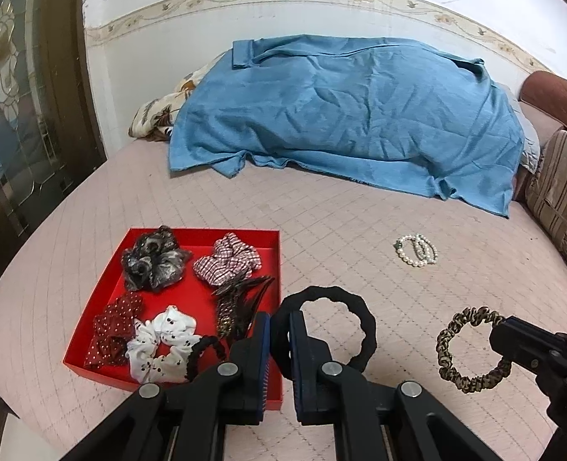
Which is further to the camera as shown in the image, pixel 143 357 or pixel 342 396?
pixel 143 357

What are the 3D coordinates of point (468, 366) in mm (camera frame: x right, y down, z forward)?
(235, 163, 223)

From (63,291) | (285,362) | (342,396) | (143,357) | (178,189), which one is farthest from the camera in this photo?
(178,189)

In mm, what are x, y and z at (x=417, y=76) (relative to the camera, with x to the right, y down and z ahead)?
(332, -394, 492)

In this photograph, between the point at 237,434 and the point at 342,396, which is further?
the point at 237,434

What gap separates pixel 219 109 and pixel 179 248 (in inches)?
16.39

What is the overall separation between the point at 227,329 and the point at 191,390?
0.598 ft

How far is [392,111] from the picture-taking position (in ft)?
1.687

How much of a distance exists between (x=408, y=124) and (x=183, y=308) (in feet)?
1.945

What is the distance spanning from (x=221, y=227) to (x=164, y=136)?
1.547ft

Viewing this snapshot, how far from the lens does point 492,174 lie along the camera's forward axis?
0.525 m

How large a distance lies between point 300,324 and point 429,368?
0.780 feet

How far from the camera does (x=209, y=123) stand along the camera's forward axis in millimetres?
583

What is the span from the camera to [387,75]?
0.520 m

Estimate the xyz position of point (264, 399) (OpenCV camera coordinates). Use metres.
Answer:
(-0.006, 0.054, 0.068)

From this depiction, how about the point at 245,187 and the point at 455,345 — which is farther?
the point at 245,187

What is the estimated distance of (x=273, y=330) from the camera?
110mm

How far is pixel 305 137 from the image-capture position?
573 millimetres

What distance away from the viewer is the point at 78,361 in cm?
18.8

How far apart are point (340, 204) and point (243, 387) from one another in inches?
17.38

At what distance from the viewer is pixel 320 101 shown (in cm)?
55.4

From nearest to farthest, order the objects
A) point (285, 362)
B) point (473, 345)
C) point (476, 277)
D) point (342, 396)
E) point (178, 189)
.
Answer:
point (342, 396) → point (285, 362) → point (473, 345) → point (476, 277) → point (178, 189)

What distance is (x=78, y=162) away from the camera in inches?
32.31
